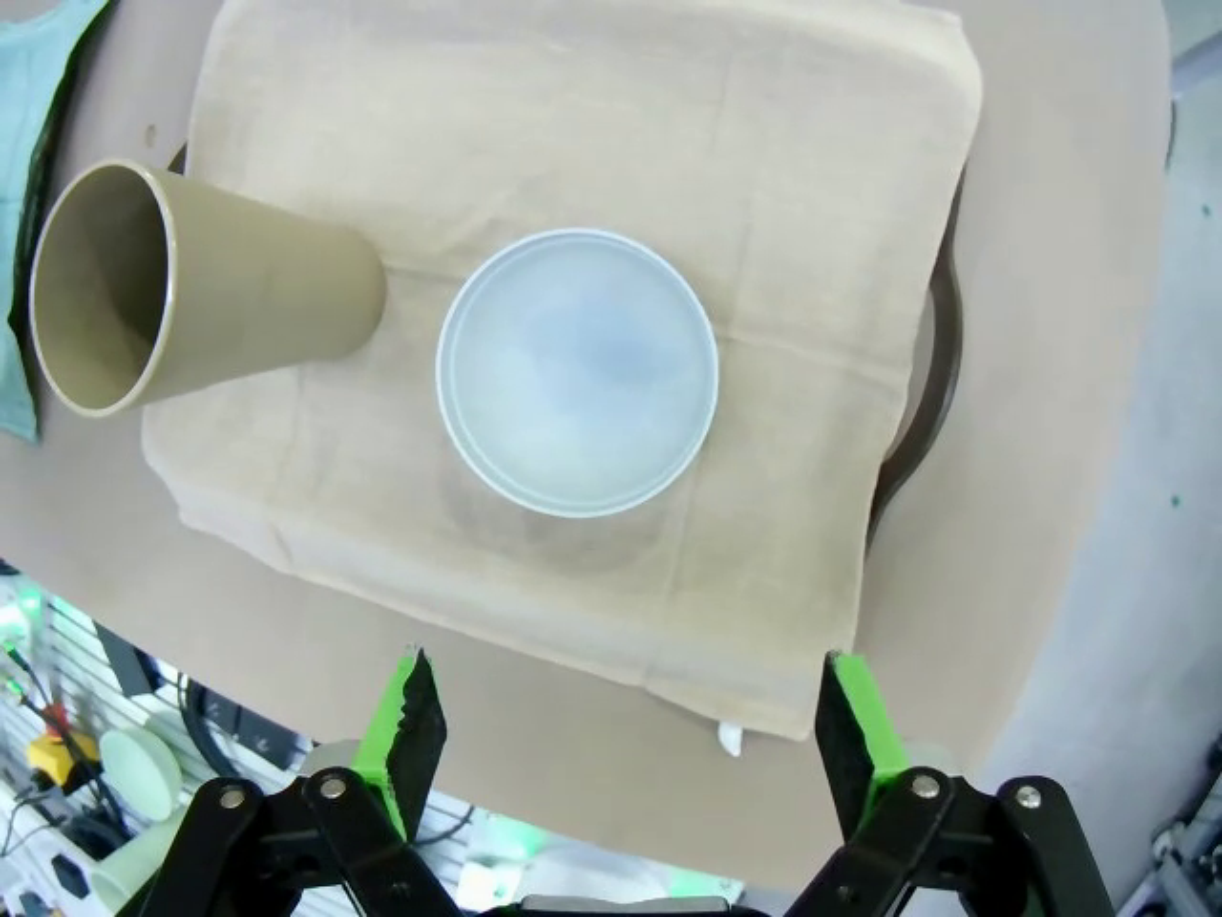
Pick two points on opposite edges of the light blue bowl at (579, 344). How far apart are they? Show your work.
True size ≈ 12.1 cm
Edges: (577, 230), (577, 516)
Size in pixels = 516 - 230 = 286 px
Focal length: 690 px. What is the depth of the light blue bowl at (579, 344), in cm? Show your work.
Depth = focal length * true size / size in pixels = 690 * 12.1 / 286 = 29.2 cm
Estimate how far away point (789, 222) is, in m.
0.291
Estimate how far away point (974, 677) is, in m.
0.321
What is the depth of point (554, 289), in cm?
28.7
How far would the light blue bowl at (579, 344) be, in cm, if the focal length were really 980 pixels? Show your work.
Depth = focal length * true size / size in pixels = 980 * 12.1 / 286 = 41.5 cm
